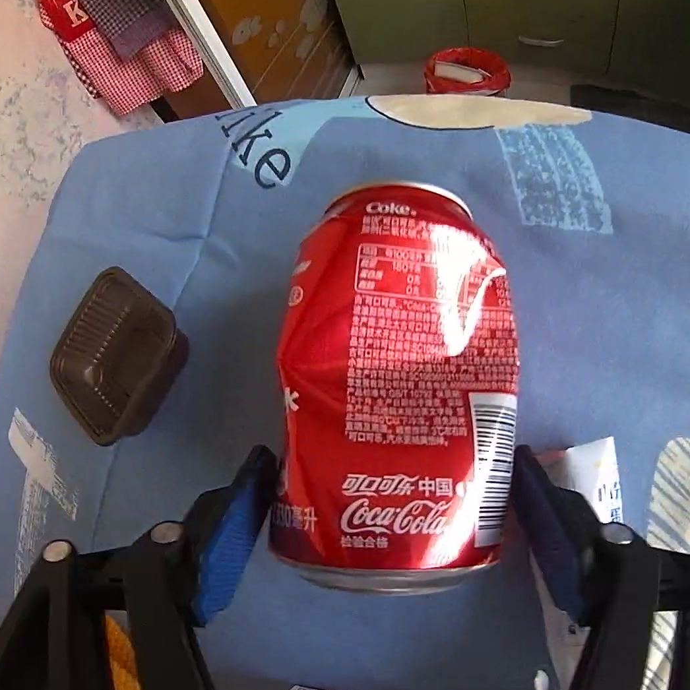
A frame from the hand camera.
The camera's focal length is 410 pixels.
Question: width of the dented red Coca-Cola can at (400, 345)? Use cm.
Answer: about 5.6 cm

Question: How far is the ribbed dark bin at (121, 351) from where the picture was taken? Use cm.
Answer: about 13.8 cm

